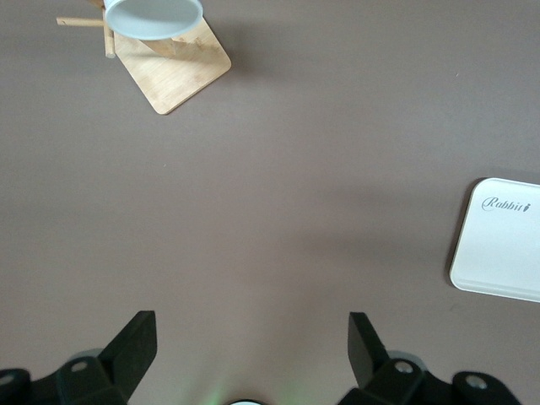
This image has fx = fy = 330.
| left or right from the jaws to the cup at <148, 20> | left |
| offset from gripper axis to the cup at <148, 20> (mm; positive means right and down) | [-110, -228] |
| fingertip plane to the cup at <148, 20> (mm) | 170 |
